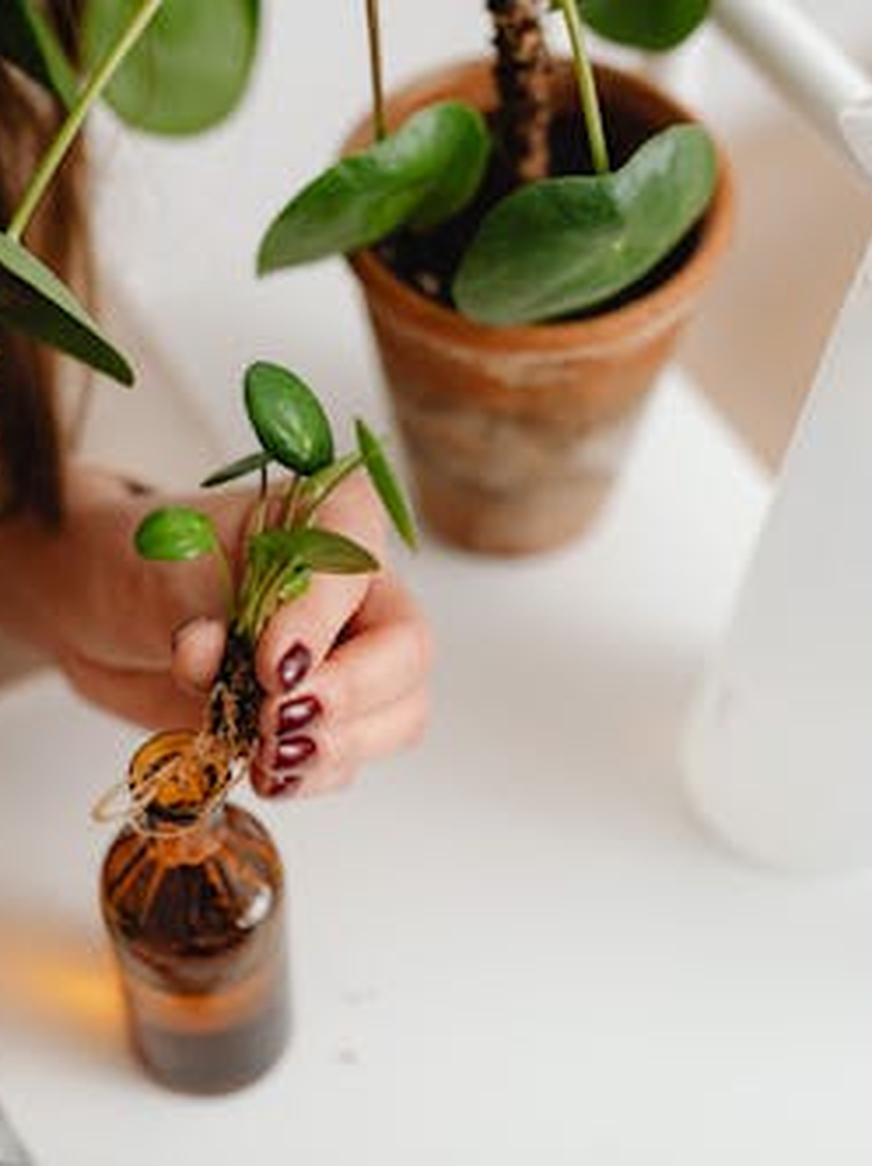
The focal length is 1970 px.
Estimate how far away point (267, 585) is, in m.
0.56
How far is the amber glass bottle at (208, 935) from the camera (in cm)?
64.8
